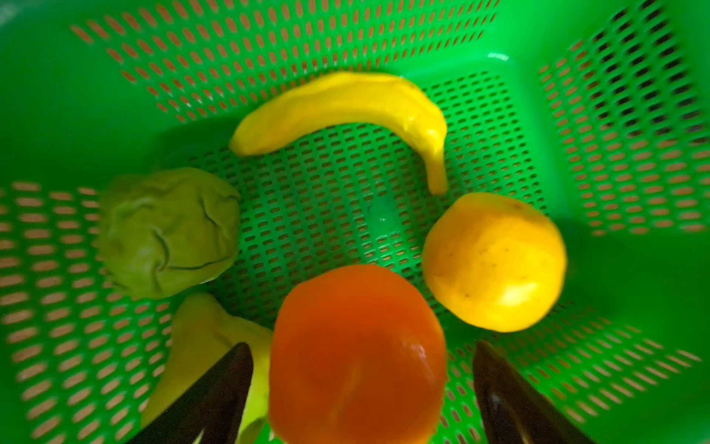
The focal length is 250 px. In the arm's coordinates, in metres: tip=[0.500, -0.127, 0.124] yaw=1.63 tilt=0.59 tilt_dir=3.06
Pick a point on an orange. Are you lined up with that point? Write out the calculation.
Orange: at (356, 353)
Where the gripper would land: (358, 357)
Error right in the image ≈ -0.002 m
Error up in the image ≈ 0.005 m
Image right, in the arm's axes = (cos(yaw), sin(yaw)) = (cos(1.63), sin(1.63)) = (-0.059, 0.998)
Image up, in the arm's axes = (-sin(yaw), cos(yaw)) = (-0.998, -0.059)
Move = error right × image right + error up × image up = -0.002 × (-0.059, 0.998) + 0.005 × (-0.998, -0.059) = (-0.005, -0.002) m
Target = tip + move = (0.500, -0.127) + (-0.005, -0.002) = (0.495, -0.129) m
Length of the move = √((-0.005)² + (-0.002)²) = 0.005 m
Lined up (within 0.02 m)? 0.005 < 0.02, so yes
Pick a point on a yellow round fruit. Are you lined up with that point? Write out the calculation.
Yellow round fruit: at (496, 261)
Where the gripper would land: (358, 357)
Error right in the image ≈ 0.075 m
Error up in the image ≈ 0.031 m
Image right, in the arm's axes = (cos(yaw), sin(yaw)) = (cos(1.63), sin(1.63)) = (-0.059, 0.998)
Image up, in the arm's axes = (-sin(yaw), cos(yaw)) = (-0.998, -0.059)
Move = error right × image right + error up × image up = 0.075 × (-0.059, 0.998) + 0.031 × (-0.998, -0.059) = (-0.035, 0.073) m
Target = tip + move = (0.500, -0.127) + (-0.035, 0.073) = (0.465, -0.054) m
Length of the move = √((-0.035)² + 0.073²) = 0.081 m
Lined up (within 0.02 m)? 0.081 ≥ 0.02, so no
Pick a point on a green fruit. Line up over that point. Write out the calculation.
Green fruit: at (169, 230)
Where the gripper would land: (358, 357)
Error right in the image ≈ -0.090 m
Error up in the image ≈ 0.046 m
Image right, in the arm's axes = (cos(yaw), sin(yaw)) = (cos(1.63), sin(1.63)) = (-0.059, 0.998)
Image up, in the arm's axes = (-sin(yaw), cos(yaw)) = (-0.998, -0.059)
Move = error right × image right + error up × image up = -0.090 × (-0.059, 0.998) + 0.046 × (-0.998, -0.059) = (-0.041, -0.093) m
Target = tip + move = (0.500, -0.127) + (-0.041, -0.093) = (0.459, -0.220) m
Length of the move = √((-0.041)² + (-0.093)²) = 0.102 m
Lined up before the move (within 0.02 m)? 0.102 ≥ 0.02, so no
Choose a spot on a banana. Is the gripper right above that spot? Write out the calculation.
Banana: at (345, 103)
Where the gripper would land: (358, 357)
Error right in the image ≈ -0.002 m
Error up in the image ≈ 0.128 m
Image right, in the arm's axes = (cos(yaw), sin(yaw)) = (cos(1.63), sin(1.63)) = (-0.059, 0.998)
Image up, in the arm's axes = (-sin(yaw), cos(yaw)) = (-0.998, -0.059)
Move = error right × image right + error up × image up = -0.002 × (-0.059, 0.998) + 0.128 × (-0.998, -0.059) = (-0.128, -0.010) m
Target = tip + move = (0.500, -0.127) + (-0.128, -0.010) = (0.372, -0.137) m
Length of the move = √((-0.128)² + (-0.010)²) = 0.128 m
Lined up (within 0.02 m)? 0.128 ≥ 0.02, so no
